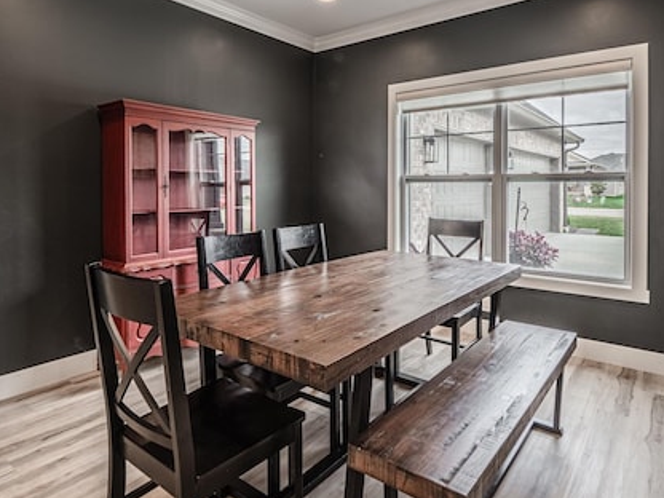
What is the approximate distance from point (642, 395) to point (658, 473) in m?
0.87

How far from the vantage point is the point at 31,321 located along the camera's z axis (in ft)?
9.05

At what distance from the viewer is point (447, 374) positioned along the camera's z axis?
1917 mm

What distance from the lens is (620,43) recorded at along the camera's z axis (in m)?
3.10

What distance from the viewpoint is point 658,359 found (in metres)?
3.16

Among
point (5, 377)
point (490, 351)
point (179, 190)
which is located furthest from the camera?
point (179, 190)

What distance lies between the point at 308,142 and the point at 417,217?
1354 mm

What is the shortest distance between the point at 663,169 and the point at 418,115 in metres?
1.93

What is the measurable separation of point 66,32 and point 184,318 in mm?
2298

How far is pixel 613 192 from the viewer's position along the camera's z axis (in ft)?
10.9

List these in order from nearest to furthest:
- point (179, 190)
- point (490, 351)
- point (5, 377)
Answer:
point (490, 351) < point (5, 377) < point (179, 190)

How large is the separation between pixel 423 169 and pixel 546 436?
250 centimetres

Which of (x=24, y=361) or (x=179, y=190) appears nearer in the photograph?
(x=24, y=361)

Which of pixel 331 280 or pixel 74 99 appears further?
pixel 74 99

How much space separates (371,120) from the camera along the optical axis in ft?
14.2

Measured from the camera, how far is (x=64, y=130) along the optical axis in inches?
110

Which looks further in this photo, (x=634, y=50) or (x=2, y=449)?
(x=634, y=50)

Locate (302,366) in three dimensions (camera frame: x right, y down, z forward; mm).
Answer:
(-82, 316, 1275)

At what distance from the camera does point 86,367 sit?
3.03 metres

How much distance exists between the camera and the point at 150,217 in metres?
3.12

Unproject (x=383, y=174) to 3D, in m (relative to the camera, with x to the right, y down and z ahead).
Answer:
(0.48, -0.71, 4.31)

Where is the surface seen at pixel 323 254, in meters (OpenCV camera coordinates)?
(-0.06, 0.03, 3.01)

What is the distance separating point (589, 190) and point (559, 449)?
1.96 metres
